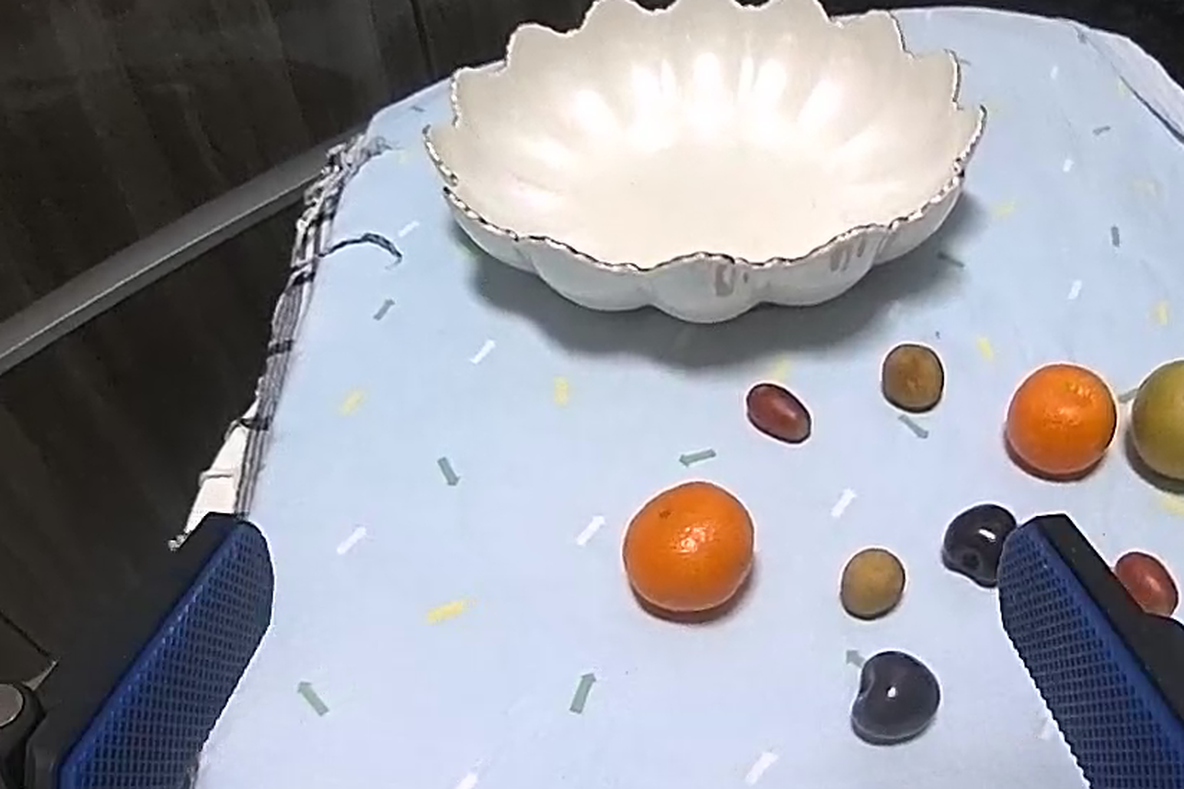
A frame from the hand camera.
width across the tangerine @ column 688, row 546 (inches) = 1.7
range the tangerine @ column 688, row 546 to the white scalloped bowl @ column 704, row 157 (inches) = 11.2
